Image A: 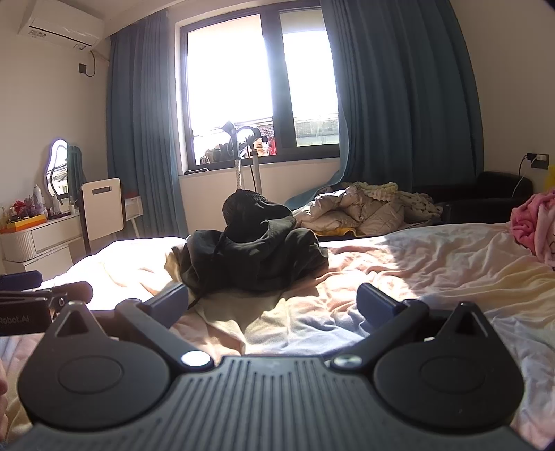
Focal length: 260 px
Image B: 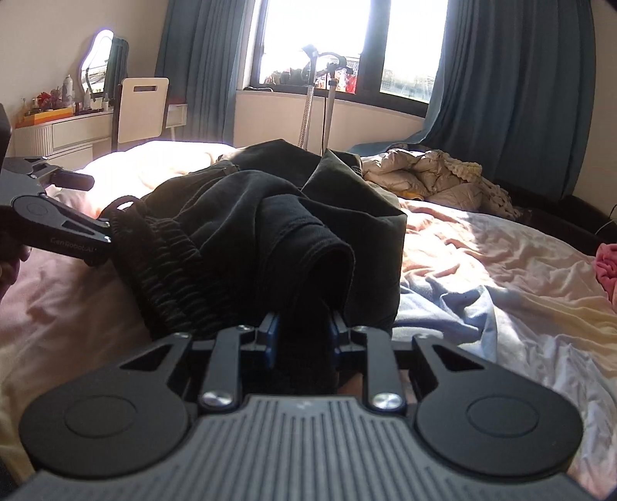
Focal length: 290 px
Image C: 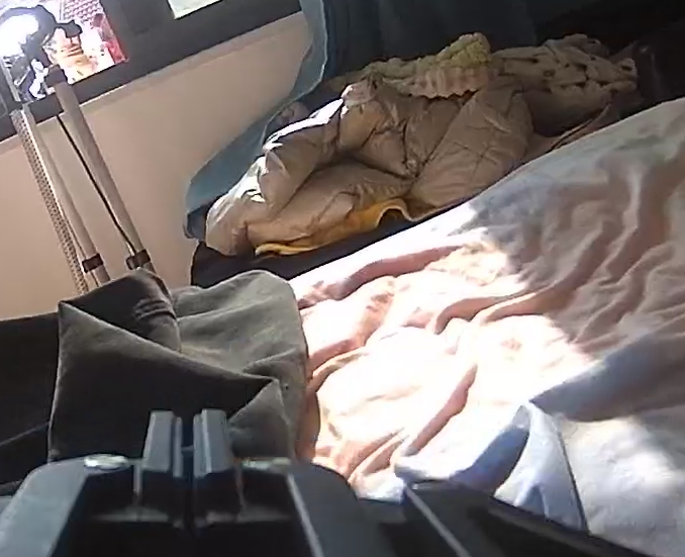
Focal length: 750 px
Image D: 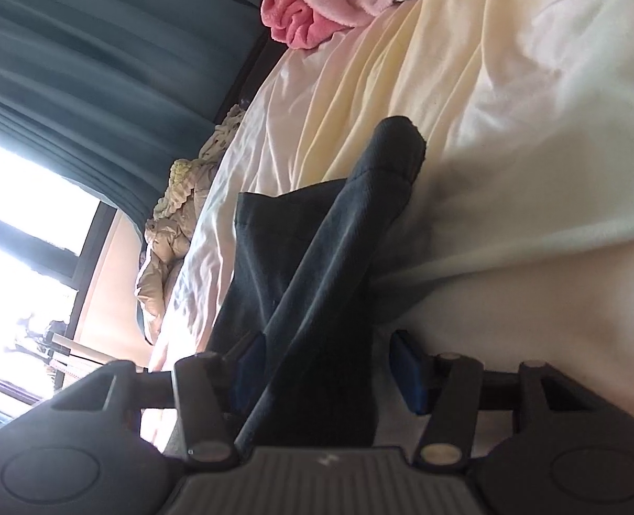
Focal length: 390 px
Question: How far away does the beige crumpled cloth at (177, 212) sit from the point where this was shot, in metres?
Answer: That's 1.19m.

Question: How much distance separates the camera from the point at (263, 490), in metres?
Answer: It's 0.05m away.

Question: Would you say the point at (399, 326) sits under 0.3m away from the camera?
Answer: Yes.

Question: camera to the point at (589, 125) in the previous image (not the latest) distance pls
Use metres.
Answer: I'd say 1.28m.

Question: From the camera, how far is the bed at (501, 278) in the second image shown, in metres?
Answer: Somewhere near 0.41m.

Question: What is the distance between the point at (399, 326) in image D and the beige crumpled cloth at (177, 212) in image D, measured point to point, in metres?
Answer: Estimated: 1.15m.

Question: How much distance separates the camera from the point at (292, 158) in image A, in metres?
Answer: Depth: 1.85m.

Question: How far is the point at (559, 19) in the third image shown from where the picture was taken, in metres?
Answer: The point at (559, 19) in the third image shown sits about 1.69m away.

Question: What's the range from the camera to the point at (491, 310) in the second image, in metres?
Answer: 0.27m from the camera.

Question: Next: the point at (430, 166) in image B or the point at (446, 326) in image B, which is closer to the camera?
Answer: The point at (446, 326) in image B, by the look of it.

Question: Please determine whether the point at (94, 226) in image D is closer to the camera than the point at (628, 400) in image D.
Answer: No.

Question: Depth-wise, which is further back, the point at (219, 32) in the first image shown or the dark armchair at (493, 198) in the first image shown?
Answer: The point at (219, 32) in the first image shown sits farther back.

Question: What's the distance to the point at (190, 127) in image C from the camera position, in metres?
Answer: It's roughly 1.76m from the lens.

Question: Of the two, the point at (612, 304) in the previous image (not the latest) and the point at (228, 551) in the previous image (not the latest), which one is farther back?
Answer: The point at (612, 304) in the previous image (not the latest) is further.

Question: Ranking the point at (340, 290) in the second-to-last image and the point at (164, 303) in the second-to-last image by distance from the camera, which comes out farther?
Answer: The point at (340, 290) in the second-to-last image, by depth.

